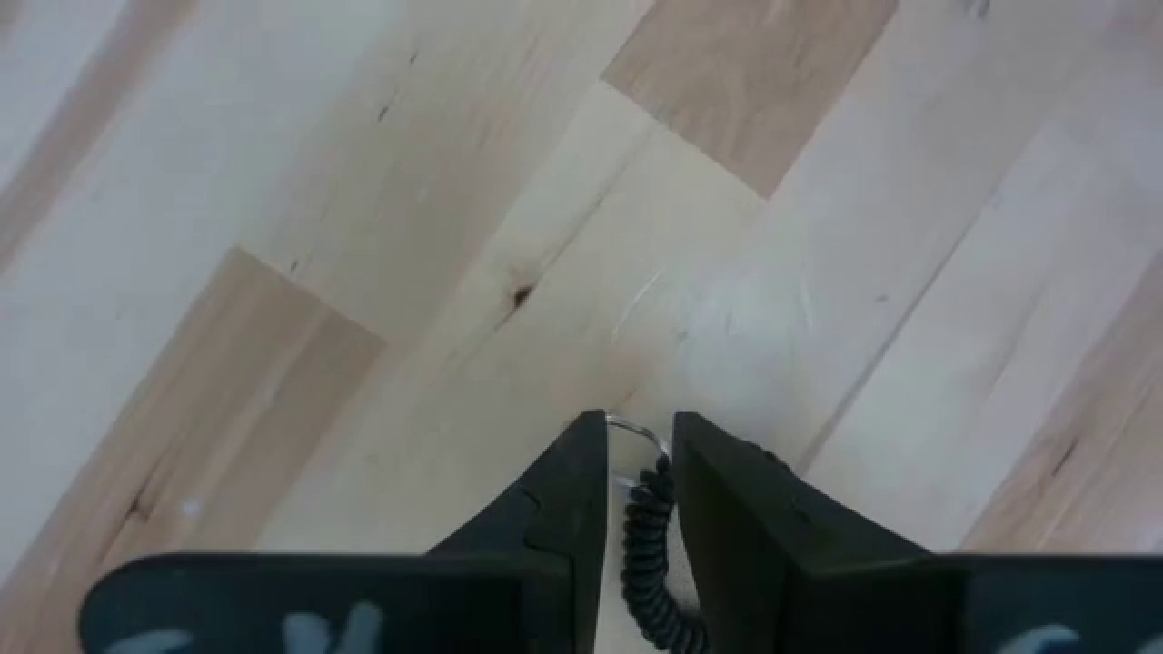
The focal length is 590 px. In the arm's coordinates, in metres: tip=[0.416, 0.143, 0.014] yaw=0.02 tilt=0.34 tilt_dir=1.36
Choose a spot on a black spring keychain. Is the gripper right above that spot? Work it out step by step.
Black spring keychain: at (673, 627)
Going straight down, the gripper lands at: (625, 412)
Error right in the image ≈ 0.010 m
Error up in the image ≈ -0.047 m
Image right, in the arm's axes = (cos(yaw), sin(yaw)) = (cos(0.02), sin(0.02)) = (1.000, 0.020)
Image up, in the arm's axes = (-sin(yaw), cos(yaw)) = (-0.020, 1.000)
Move = error right * image right + error up * image up = 0.010 * (1.000, 0.020) + (-0.047) * (-0.020, 1.000) = (0.011, -0.047) m
Goal = tip + move = (0.416, 0.143) + (0.011, -0.047) = (0.427, 0.096) m
Length of the move = sqrt(0.011^2 + (-0.047)^2) = 0.048 m
Lined up (within 0.02 m)? 0.048 >= 0.02, so no
